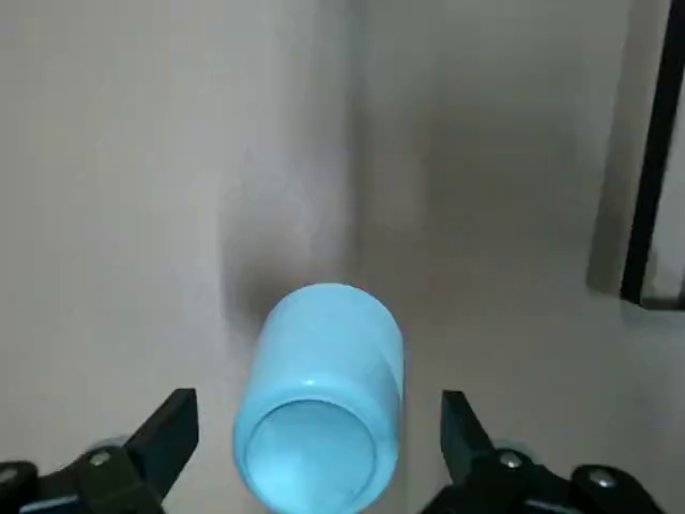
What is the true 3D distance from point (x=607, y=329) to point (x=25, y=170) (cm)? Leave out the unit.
29.6
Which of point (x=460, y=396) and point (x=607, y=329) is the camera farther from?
point (x=607, y=329)
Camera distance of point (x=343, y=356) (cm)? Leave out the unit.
13.3
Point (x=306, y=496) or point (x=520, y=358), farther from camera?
point (x=520, y=358)
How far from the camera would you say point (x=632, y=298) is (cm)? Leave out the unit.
19.6
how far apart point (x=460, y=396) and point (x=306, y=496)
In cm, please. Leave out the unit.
5.8
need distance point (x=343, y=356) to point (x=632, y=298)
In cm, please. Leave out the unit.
15.2
